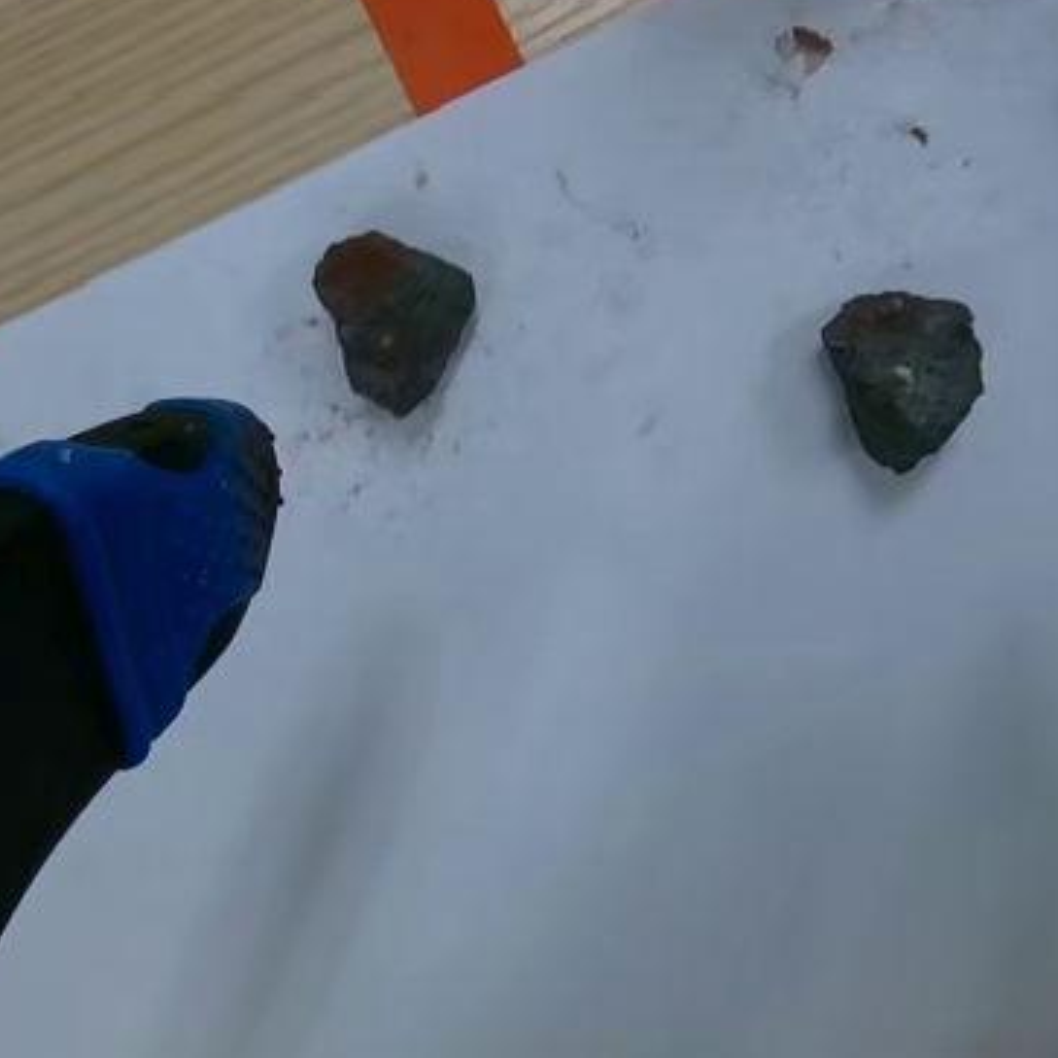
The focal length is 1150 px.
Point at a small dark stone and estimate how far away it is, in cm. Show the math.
Pixel: (397, 298)
Edges: (315, 285), (453, 354)
Size in pixels = √((453 − 315)² + (354 − 285)²) = 154 px
Real size ≈ 2.4 cm
Depth = focal length × real size / size in pixels = 1150 × 2.4 / 154 = 17.9 cm
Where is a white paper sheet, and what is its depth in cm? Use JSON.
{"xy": [648, 759], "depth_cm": 19.7}
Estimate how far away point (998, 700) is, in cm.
19.7
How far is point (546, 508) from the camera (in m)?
0.194
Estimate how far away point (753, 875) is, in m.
0.199
